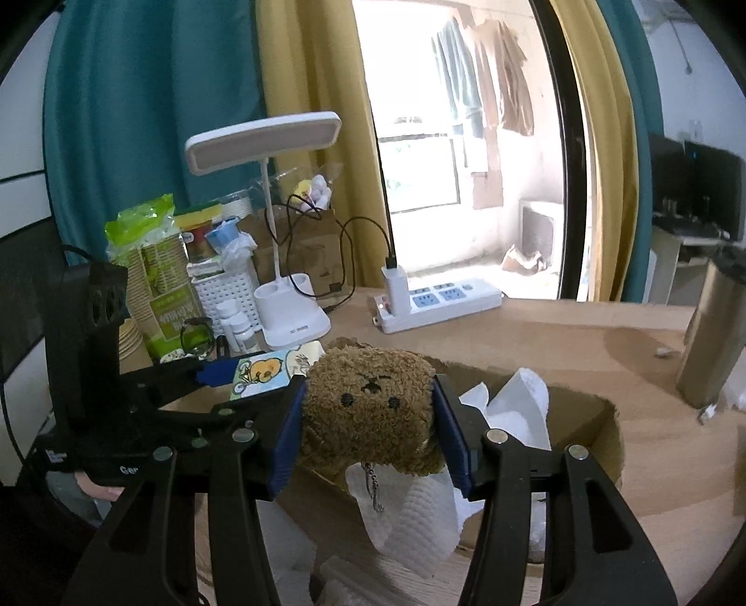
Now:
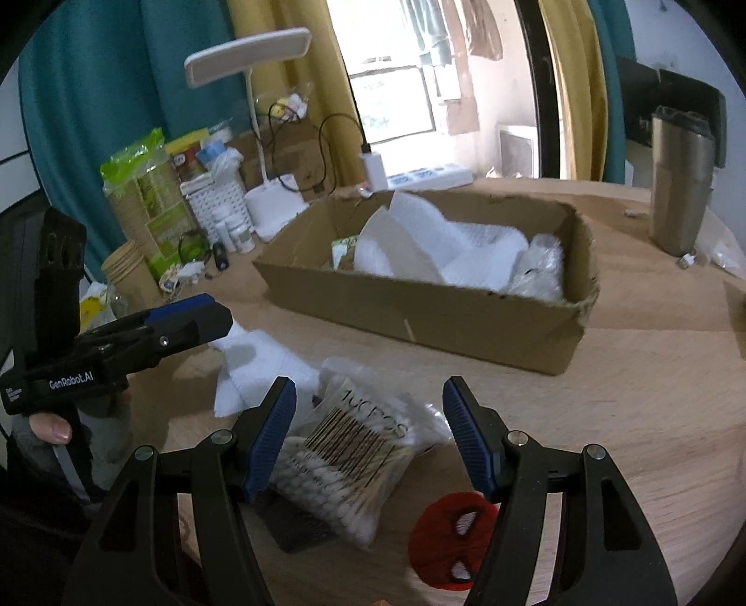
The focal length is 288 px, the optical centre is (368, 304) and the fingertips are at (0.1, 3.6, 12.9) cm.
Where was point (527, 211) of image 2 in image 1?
[567, 401]
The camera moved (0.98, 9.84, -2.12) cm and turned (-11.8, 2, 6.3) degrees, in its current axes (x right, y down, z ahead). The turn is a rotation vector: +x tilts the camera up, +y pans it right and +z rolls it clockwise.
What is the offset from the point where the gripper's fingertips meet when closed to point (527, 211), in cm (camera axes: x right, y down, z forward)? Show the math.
Match in image 1: (567, 401)
Lens distortion: too large to triangulate
Depth by eye ~ 20.7 cm
Right of the camera ~ 13.4 cm
Down from the camera ~ -7.8 cm
From the fingertips = (right, down, depth) - fingertips = (13.4, -7.8, 20.7) - (0.1, 3.6, 12.9) = (13.3, -11.4, 7.8) cm
If I closed now, would that point be between the fingertips? no
